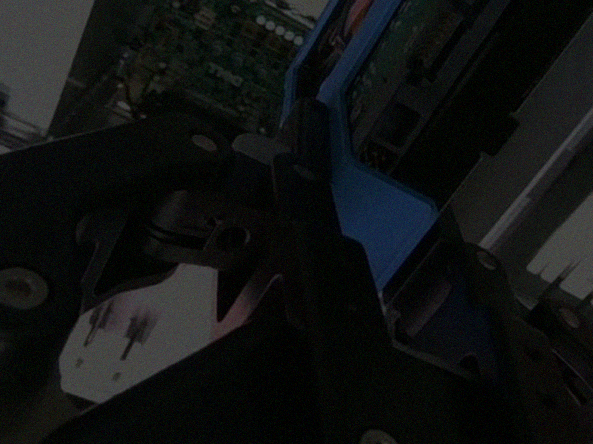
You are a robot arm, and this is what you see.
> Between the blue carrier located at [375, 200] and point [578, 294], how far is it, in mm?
501 mm.
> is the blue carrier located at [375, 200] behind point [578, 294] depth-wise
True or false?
False.
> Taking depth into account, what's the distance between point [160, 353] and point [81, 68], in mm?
360 mm.
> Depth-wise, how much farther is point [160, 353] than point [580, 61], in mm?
255 mm.
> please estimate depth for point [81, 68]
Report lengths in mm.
321 mm.
